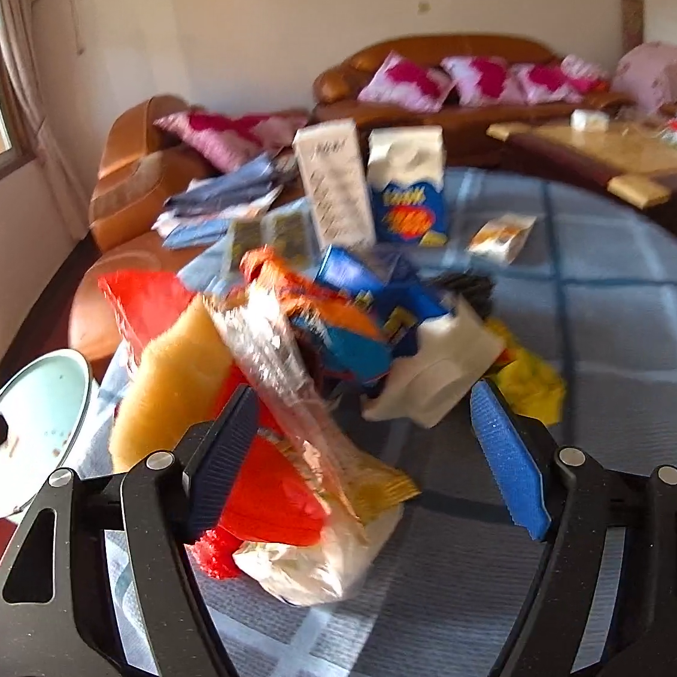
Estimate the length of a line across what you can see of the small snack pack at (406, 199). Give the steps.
Actual span: about 11.5 cm
Opposite edges: (405, 127), (408, 243)
Span in the image = sqrt((408 - 405)^2 + (243 - 127)^2) = 116 px
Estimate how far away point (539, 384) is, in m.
0.164
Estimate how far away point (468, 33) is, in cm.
217.4
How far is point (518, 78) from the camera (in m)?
2.046
